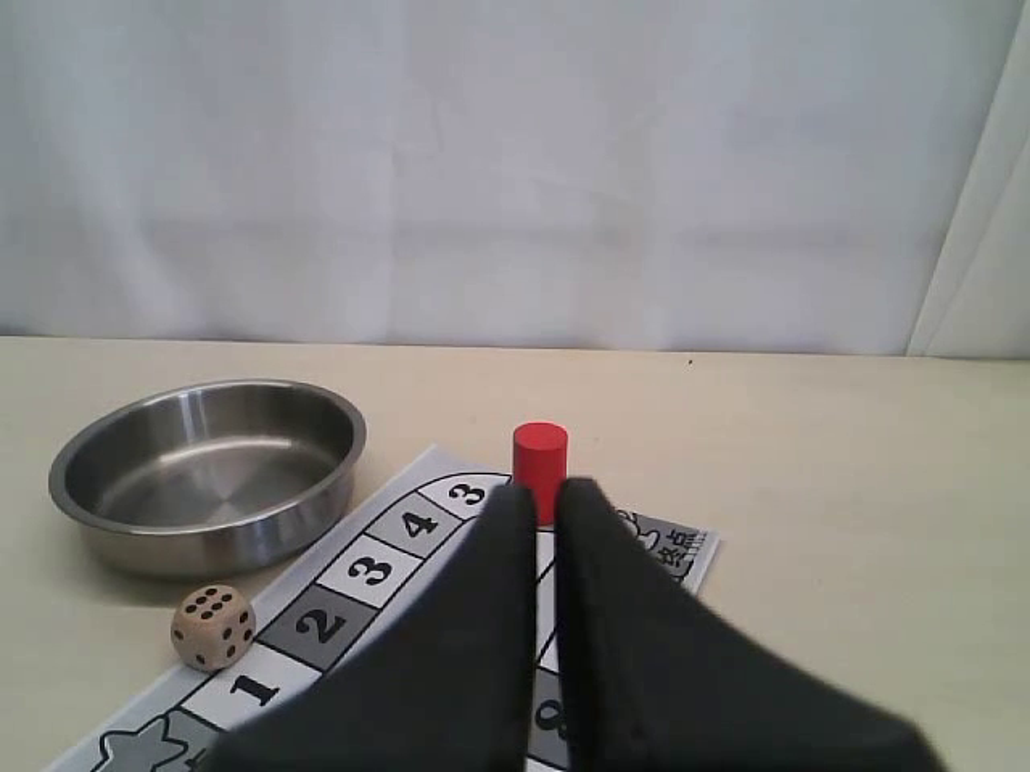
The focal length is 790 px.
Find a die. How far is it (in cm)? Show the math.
Pixel: (213, 623)
Edge pixels: (190, 593), (235, 660)
Span in the image = √((235 - 190)² + (660 - 593)²) = 81 px
True span ≈ 3.9 cm
Depth = focal length · true span / span in the image = 790 · 3.9 / 81 = 38.0 cm
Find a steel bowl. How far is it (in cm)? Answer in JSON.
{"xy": [205, 481], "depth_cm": 51.9}
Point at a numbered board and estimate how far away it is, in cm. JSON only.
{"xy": [370, 566], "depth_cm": 45.2}
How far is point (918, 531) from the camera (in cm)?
48.7
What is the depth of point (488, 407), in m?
0.623
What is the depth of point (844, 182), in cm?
65.1
